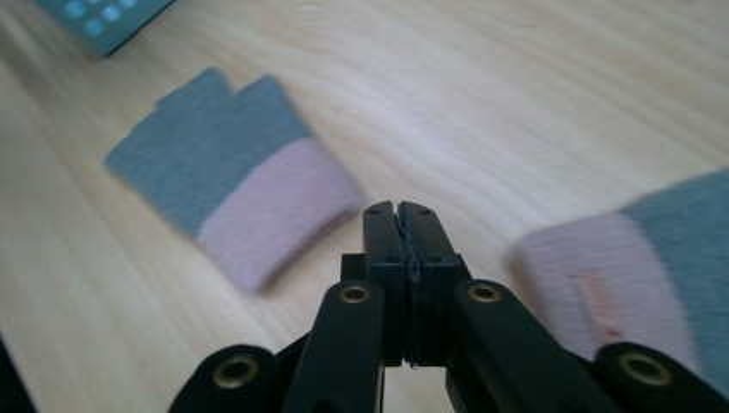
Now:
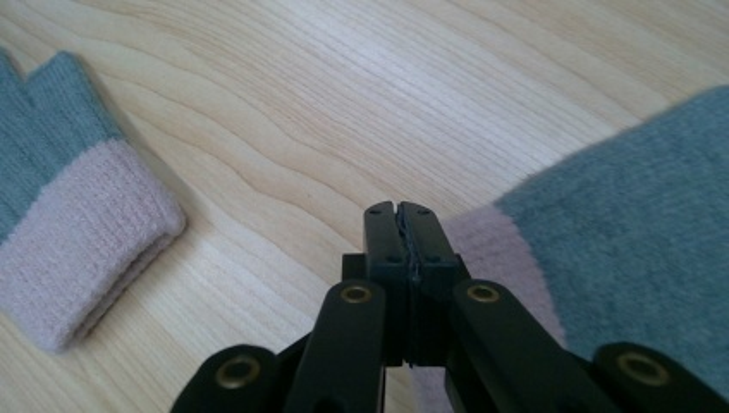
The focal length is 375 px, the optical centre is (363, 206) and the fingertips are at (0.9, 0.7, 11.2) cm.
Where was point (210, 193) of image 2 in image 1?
[377, 186]
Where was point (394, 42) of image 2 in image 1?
[529, 88]
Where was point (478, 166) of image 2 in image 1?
[600, 184]
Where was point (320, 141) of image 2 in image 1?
[469, 157]
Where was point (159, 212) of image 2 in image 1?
[347, 192]
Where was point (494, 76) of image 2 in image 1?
[613, 120]
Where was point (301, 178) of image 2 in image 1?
[452, 182]
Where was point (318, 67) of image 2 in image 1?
[469, 103]
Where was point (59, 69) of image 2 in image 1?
[265, 86]
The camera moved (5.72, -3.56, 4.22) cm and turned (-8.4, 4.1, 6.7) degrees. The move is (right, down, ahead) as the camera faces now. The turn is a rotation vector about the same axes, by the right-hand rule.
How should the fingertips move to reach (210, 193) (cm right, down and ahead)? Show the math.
In image 1: (377, 186)
Lens distortion: small
With the camera's turn undone = (377, 186) rotated by (8.4, -4.1, -6.7) degrees = (344, 130)
Disparity in x = 344 - 210 = 134 px
Pixels from centre = 344 - 363 = -19 px
Depth = (focal length * move right - pixels from centre * move ahead) / disparity = (375 * 5.72 - (-19) * 4.22) / 134 = (2145 - (-80.18)) / 134 = 2225.18 / 134 = 16.6 cm
Right of the camera = (x - centre x) * depth / focal length = (210 - 363) * 16.6 / 375 = -6.8 cm
Down from the camera = (y - centre y) * depth / focal length = (193 - 206) * 16.6 / 375 = -0.6 cm
From the fingertips = (right, down, depth) - fingertips = (-6.8, -0.6, 16.6) - (0.9, 0.7, 11.2) = (-7.7, -1.3, 5.4) cm
If I closed now, would that point be between the fingertips? no
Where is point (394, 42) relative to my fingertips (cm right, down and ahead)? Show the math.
In image 1: (529, 88)
Lens distortion: small
With the camera's turn undone = (529, 88) rotated by (8.4, -4.1, -6.7) degrees = (489, 10)
Disparity in x = 489 - 394 = 95 px
Pixels from centre = 489 - 363 = 126 px
Depth = (focal length * move right - pixels from centre * move ahead) / disparity = (375 * 5.72 - 126 * 4.22) / 95 = (2145 - 531.72) / 95 = 1613.28 / 95 = 17.0 cm
Right of the camera = (x - centre x) * depth / focal length = (394 - 363) * 17.0 / 375 = 1.4 cm
Down from the camera = (y - centre y) * depth / focal length = (42 - 206) * 17.0 / 375 = -7.4 cm
From the fingertips = (right, down, depth) - fingertips = (1.4, -7.4, 17.0) - (0.9, 0.7, 11.2) = (0.5, -8.1, 5.8) cm
If I closed now, would that point be between the fingertips? no
